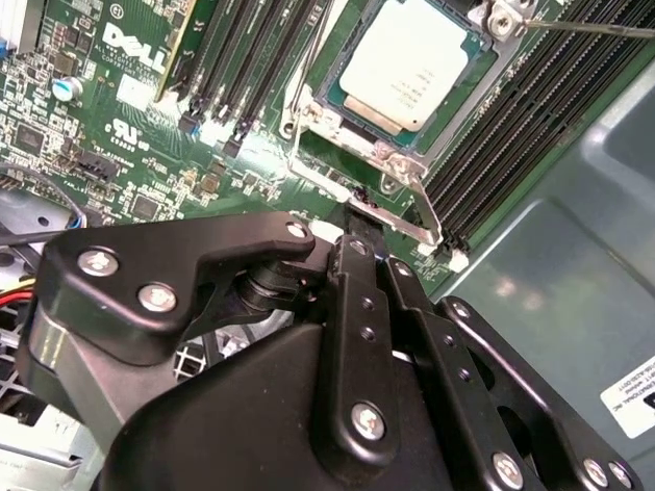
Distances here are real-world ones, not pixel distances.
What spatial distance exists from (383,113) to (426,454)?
14.2cm

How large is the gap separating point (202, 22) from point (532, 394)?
161 mm

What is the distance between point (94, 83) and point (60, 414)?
155 millimetres

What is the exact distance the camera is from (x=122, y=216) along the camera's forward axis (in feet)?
0.697

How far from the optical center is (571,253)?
0.172m

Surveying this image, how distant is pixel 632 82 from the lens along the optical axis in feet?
0.591

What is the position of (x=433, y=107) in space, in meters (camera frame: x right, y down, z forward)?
(0.046, -0.059, 0.176)

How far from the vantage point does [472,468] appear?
6.6 centimetres

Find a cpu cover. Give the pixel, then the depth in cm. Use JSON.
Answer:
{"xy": [355, 143], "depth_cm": 18.7}

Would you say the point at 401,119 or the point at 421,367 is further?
the point at 401,119

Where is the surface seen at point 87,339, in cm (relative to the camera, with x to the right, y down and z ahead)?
(-3.9, 1.5, 6.7)

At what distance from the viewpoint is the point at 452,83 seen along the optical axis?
0.172 meters

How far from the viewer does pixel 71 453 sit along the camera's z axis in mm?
185

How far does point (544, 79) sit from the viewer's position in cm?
17.7

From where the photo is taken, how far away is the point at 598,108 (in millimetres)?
186

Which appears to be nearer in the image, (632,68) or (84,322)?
(84,322)

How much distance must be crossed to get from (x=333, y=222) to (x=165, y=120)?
0.093 meters

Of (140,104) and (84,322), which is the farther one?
(140,104)
